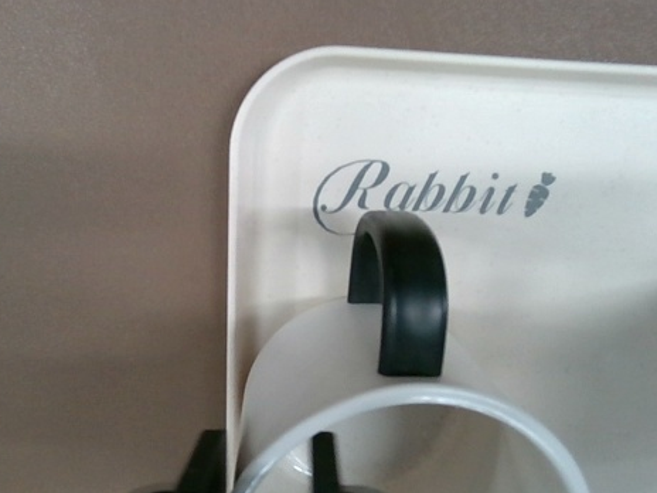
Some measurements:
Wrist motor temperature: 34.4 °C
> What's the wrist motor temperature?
The wrist motor temperature is 34.4 °C.
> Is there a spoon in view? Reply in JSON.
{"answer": "no"}
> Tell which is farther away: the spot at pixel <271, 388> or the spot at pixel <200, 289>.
spot at pixel <200, 289>
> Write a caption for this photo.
A white mug with a black handle lies on its side on a cream tray on a brown surface.
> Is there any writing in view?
Yes, there is.
